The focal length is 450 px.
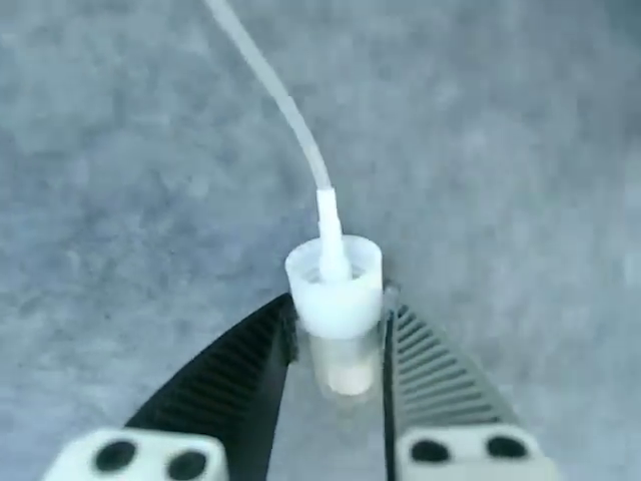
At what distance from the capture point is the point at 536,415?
151 millimetres

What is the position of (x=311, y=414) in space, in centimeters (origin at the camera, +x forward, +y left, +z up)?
(15.2, 0.3, -5.8)

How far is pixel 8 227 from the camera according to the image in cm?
12.0

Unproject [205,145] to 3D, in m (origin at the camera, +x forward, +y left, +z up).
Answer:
(0.108, 0.027, 0.023)

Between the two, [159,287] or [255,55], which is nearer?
[255,55]

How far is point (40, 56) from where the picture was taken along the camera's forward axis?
0.10 meters

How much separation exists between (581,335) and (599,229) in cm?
3.5

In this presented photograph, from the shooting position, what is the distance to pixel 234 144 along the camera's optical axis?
0.11 meters

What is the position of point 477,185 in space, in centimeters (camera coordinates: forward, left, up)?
(11.1, -3.9, 1.4)

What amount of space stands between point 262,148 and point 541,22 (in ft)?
0.21

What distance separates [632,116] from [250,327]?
0.10m

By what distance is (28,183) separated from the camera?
11.4 centimetres

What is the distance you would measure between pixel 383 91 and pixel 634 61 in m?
0.05

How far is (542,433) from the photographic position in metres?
0.15

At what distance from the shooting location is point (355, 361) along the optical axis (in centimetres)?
11.8

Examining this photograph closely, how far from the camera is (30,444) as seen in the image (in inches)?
6.43

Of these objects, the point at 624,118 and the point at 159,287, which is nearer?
the point at 624,118

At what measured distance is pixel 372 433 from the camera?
15.7cm

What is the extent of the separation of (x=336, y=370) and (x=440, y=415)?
4.2cm

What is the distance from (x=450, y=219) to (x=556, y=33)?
0.152ft
